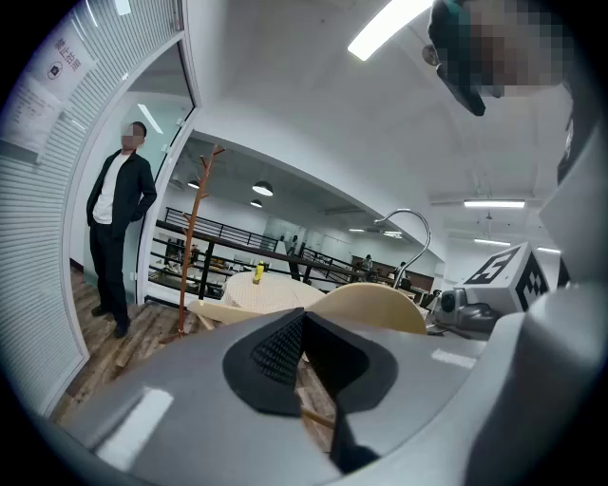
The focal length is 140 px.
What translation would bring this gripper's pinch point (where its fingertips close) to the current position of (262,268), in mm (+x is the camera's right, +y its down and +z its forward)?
(-389, 191, 1154)

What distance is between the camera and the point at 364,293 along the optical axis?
0.109 meters

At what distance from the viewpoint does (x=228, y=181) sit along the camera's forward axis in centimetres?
606.7

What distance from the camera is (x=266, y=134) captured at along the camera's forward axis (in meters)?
1.656

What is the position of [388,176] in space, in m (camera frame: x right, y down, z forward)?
(1.755, -1.378, 2.620)

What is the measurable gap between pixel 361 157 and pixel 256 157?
182.2cm

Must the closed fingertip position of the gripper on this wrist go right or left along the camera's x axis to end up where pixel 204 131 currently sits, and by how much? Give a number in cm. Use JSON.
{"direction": "left", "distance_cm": 127.1}

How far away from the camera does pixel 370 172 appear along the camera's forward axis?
2.418 metres

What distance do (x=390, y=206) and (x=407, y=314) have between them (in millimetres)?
3250

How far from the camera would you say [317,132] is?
1932 millimetres

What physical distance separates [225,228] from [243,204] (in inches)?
58.43

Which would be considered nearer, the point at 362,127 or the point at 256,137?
the point at 256,137

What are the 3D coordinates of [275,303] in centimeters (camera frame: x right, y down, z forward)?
(-22.1, 46.4, 101.0)

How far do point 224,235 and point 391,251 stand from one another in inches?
328.65

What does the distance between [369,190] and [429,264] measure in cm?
534.8

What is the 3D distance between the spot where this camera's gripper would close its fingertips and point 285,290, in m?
1.279

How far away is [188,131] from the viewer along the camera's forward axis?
1.160 m

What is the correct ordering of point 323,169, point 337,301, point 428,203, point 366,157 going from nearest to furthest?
point 337,301 → point 323,169 → point 366,157 → point 428,203

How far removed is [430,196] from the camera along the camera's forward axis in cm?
353.0

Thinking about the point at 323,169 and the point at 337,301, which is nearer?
the point at 337,301

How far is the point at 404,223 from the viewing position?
2.979m

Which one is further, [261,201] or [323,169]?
[261,201]

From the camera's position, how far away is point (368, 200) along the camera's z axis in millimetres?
2435

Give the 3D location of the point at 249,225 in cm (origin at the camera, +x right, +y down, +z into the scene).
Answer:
(-278.7, -80.7, 695.2)

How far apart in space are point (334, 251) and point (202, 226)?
7104mm

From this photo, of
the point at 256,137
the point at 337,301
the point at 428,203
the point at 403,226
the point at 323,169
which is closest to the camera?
the point at 337,301

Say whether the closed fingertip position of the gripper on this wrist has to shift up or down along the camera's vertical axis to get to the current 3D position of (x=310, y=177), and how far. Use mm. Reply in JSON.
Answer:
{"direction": "up", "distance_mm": 1012}
